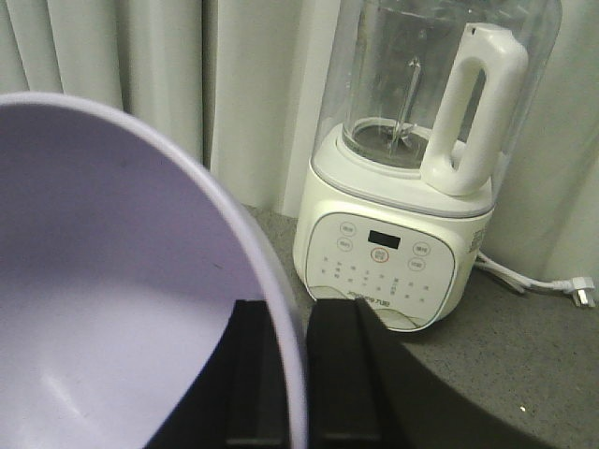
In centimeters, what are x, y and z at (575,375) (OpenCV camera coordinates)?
(29.8, 18.1, 50.9)

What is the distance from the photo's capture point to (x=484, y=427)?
6.4 cm

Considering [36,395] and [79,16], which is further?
[79,16]

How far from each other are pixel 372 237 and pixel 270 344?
374 mm

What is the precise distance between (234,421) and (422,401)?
0.029 metres

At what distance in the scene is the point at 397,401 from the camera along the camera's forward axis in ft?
0.229

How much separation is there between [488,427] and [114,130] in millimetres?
100

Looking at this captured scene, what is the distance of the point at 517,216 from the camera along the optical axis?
0.609 metres

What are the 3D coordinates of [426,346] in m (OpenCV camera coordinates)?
(0.140, 0.153, 0.519)

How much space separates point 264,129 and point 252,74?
0.078 metres

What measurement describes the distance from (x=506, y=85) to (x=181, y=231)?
344mm

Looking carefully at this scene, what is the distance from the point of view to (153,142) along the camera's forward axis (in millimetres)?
103

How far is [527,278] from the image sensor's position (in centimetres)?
61.6

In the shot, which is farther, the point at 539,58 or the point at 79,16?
the point at 79,16

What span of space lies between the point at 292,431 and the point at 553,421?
1.599ft

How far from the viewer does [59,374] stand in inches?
6.11

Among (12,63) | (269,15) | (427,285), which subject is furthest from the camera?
(12,63)

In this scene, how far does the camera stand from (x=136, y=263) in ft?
0.504

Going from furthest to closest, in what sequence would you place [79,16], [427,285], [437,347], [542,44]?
[79,16], [437,347], [427,285], [542,44]

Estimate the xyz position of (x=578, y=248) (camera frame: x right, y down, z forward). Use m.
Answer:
(0.362, 0.051, 0.609)

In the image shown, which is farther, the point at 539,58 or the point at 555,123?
the point at 555,123

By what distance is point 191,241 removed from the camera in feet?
0.452

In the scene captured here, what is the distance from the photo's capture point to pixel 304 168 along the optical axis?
0.657m
